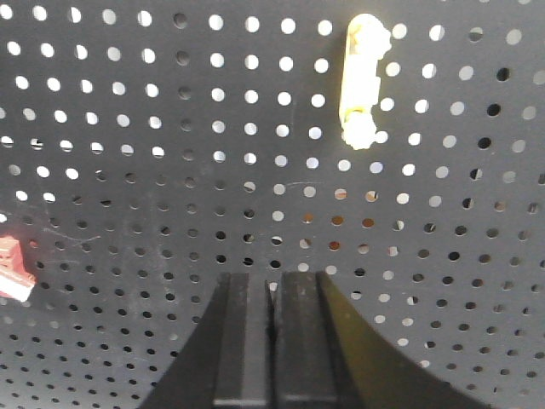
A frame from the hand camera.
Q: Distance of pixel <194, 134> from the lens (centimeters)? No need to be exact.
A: 21
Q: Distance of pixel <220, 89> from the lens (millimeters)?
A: 202
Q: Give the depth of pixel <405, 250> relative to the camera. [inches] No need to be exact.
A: 9
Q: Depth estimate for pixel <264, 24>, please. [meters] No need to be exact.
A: 0.19
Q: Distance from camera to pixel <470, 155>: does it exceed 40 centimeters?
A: No
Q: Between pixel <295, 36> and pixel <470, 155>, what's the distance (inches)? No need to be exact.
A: 4
